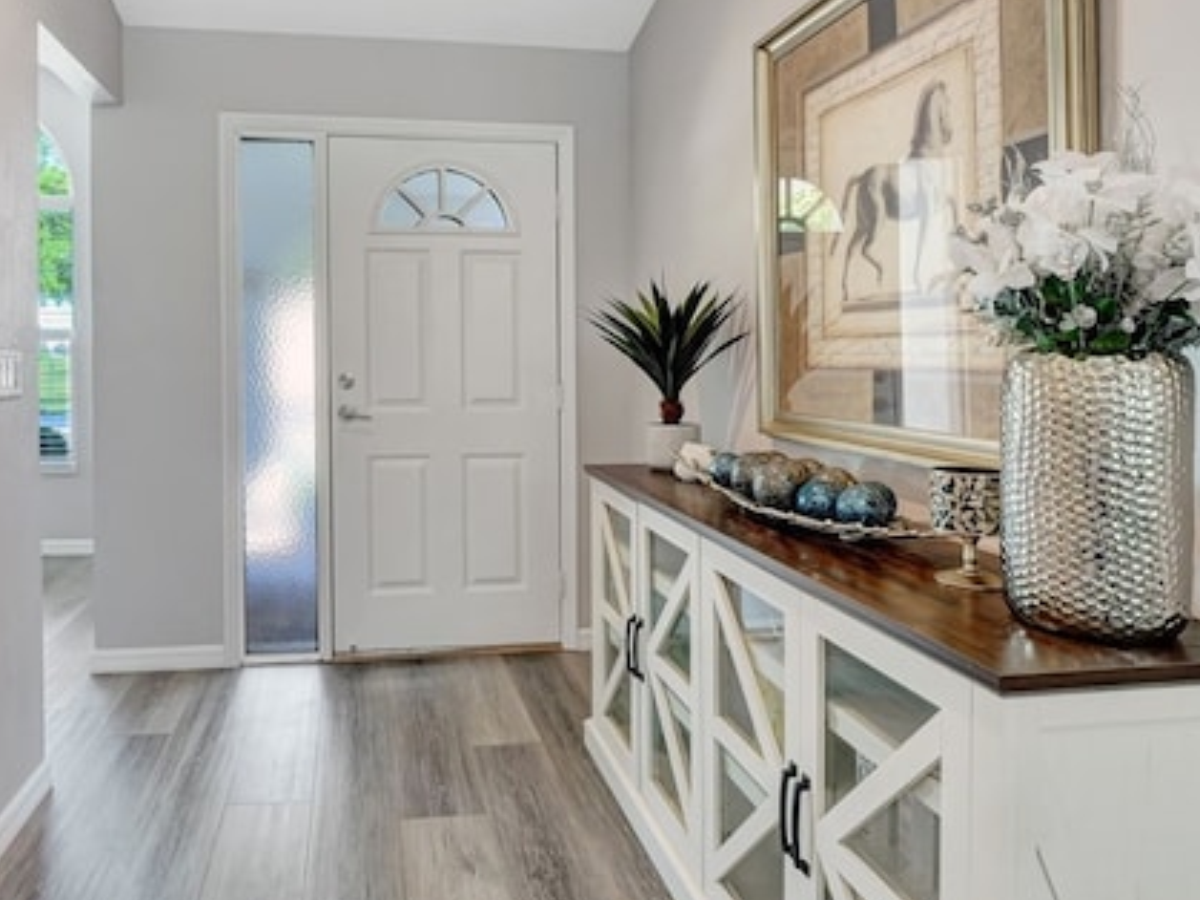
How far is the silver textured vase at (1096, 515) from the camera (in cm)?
97.6
